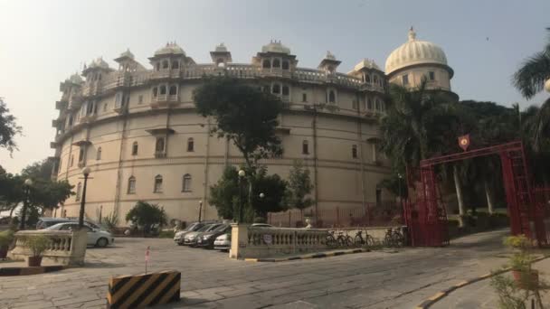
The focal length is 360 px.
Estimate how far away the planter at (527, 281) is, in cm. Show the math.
Edges: (514, 279), (539, 279)
True span ≈ 31.1 cm
Span in pixels = 539 - 514 = 25 px
Depth = focal length × true span / span in pixels = 360 × 31.1 / 25 = 447.8 cm
